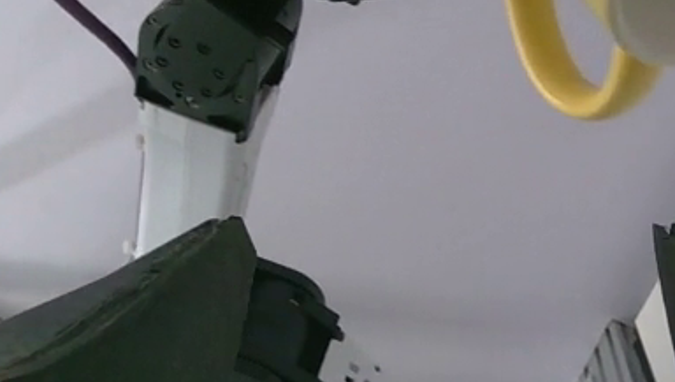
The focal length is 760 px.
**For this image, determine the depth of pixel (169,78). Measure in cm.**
36.9 cm.

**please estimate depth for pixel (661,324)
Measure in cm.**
74.4 cm, roughly.

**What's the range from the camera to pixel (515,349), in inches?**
36.2 in.

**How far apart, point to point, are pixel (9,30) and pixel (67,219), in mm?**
Estimated: 227 mm.

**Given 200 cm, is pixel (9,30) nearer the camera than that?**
Yes.

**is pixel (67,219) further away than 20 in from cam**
Yes.

